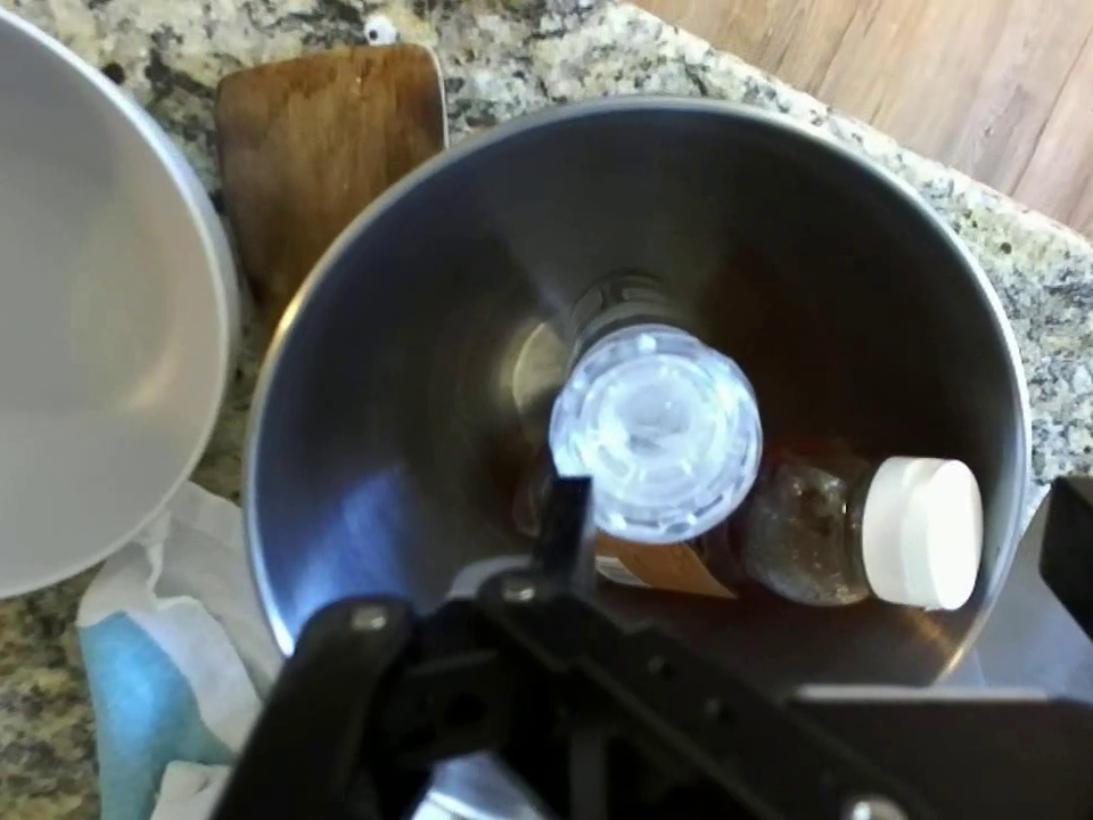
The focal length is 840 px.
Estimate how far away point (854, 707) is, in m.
0.094
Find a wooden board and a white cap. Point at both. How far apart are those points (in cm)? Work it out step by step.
Wooden board: at (322, 149), depth ≈ 27.5 cm
White cap: at (921, 532), depth ≈ 21.2 cm
Gap in the image plane ≈ 21.2 cm
Depth gap = 27.5 - 21.2 = 6.3 cm
Total distance = sqrt(gap in the image plane^2 + depth gap^2) = sqrt(21.2^2 + 6.3^2) = 22.1 cm
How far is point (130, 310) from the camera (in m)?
0.286
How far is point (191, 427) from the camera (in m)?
0.260
